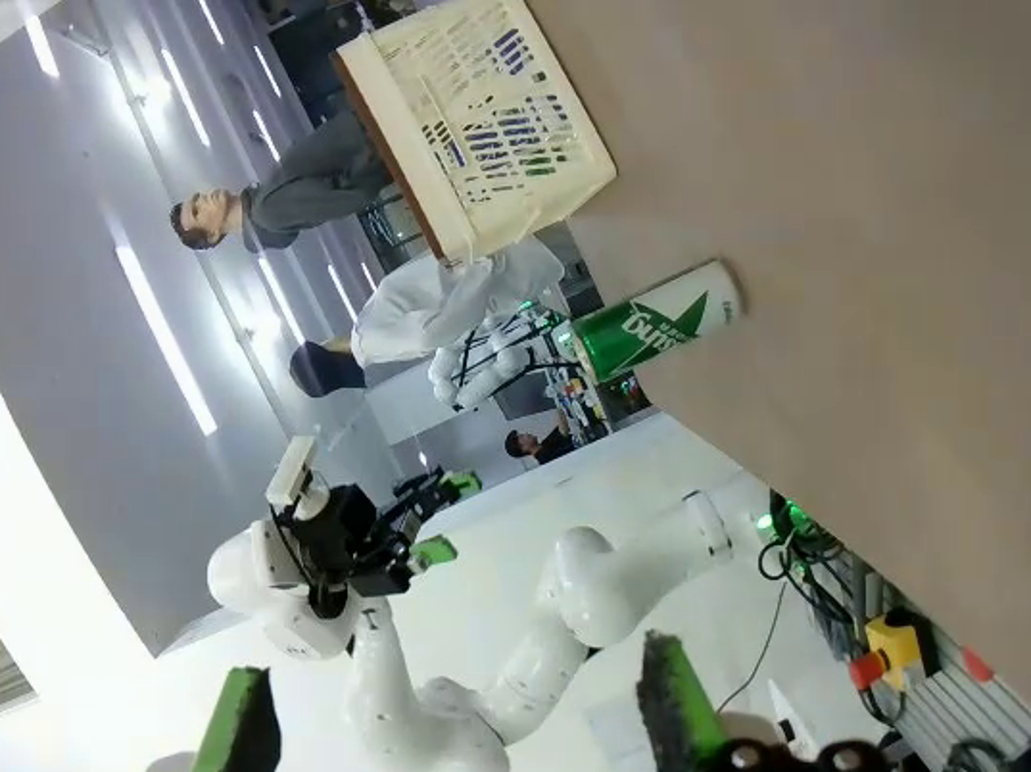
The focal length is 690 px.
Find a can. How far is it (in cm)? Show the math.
Pixel: (694, 304)
Opposite edges: (644, 294), (669, 348)
Size in pixels = sqrt((669 - 644)^2 + (348 - 294)^2) = 60 px
Physical size: about 4.6 cm
Distance = focal length * physical size / size in pixels = 690 * 4.6 / 60 = 52.9 cm
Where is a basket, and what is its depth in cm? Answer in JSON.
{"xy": [459, 89], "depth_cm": 61.0}
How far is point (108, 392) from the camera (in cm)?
254.3
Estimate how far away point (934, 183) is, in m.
0.210
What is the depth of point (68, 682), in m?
2.151
